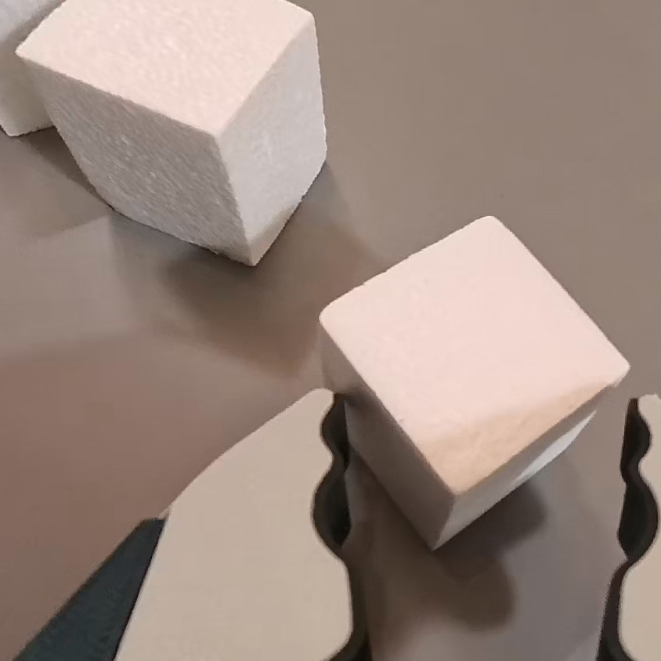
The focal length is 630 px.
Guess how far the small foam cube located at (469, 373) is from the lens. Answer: 0.125 m
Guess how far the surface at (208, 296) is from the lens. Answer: 0.198 m
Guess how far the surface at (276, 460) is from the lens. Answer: 0.107 m
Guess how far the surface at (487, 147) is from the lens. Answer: 0.225 m
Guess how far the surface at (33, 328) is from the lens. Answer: 0.195 m
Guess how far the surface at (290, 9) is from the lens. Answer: 0.183 m
